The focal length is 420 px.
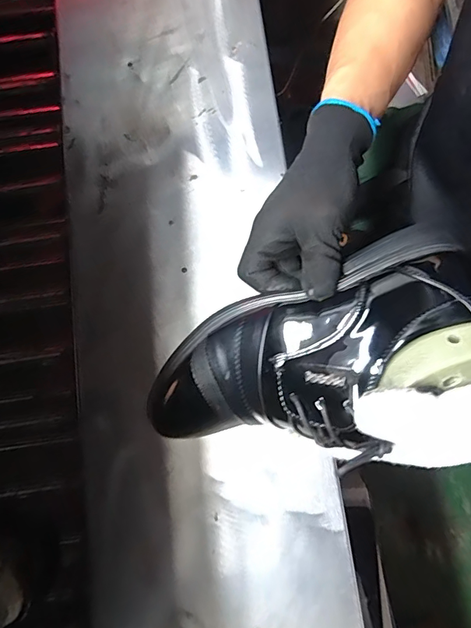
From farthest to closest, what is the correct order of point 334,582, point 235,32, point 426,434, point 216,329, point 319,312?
1. point 235,32
2. point 334,582
3. point 216,329
4. point 319,312
5. point 426,434

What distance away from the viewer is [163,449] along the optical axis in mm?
404

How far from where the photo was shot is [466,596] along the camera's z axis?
1.05m

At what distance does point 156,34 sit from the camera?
441mm

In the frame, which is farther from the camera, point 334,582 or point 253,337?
point 334,582

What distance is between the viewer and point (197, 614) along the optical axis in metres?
0.40

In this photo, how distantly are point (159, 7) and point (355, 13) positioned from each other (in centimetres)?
24.1

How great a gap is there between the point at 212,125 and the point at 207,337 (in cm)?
24.5

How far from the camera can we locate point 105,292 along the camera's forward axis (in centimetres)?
42.4

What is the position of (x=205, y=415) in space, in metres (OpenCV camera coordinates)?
(-0.024, 0.080, 0.356)

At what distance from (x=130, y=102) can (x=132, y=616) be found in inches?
19.28

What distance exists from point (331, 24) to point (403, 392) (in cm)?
94.7

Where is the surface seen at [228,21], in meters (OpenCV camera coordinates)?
(-0.009, -0.337, 0.440)

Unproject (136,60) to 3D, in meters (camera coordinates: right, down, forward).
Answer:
(-0.112, -0.285, 0.439)

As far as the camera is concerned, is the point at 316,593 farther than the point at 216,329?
Yes

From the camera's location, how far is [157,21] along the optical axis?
44.3 cm

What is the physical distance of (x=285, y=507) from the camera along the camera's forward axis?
40.1 centimetres

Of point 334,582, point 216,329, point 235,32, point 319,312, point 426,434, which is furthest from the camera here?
point 235,32

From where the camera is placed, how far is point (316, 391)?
277 mm

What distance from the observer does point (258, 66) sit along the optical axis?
43.4 cm

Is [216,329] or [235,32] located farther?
[235,32]

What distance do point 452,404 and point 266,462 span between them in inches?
7.40

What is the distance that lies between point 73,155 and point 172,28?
0.19m
